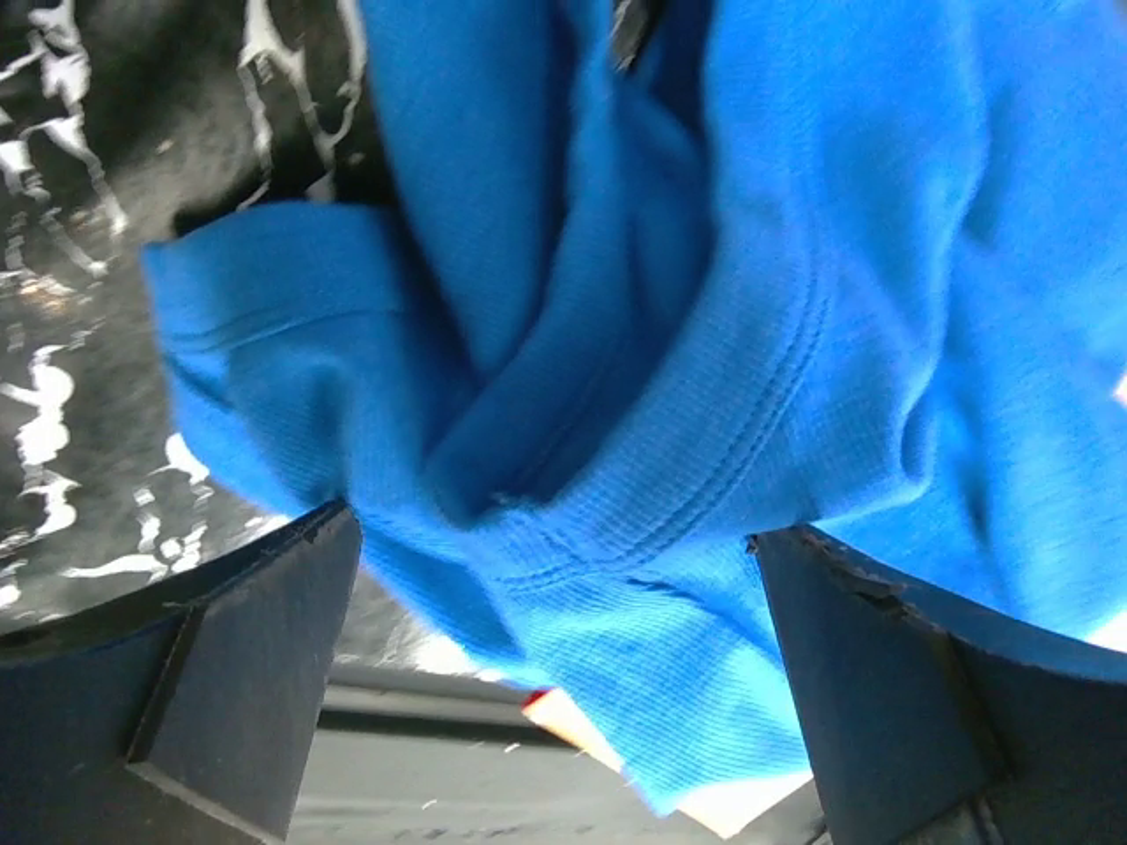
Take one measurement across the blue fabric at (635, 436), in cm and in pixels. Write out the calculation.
Real span ≈ 16.3 cm
Edge pixels: (635, 74), (635, 780)
Span in pixels = 780 - 74 = 706 px
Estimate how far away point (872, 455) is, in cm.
12.3
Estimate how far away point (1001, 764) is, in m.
0.064
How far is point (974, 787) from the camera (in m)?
0.068
